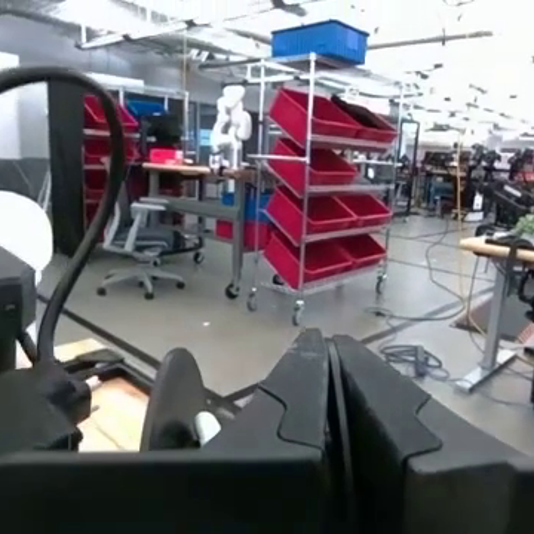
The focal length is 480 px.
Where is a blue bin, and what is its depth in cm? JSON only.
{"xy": [330, 37], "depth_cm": 289.7}
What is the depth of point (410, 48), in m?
4.996
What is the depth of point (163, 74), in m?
5.335
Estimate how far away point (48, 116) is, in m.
4.341
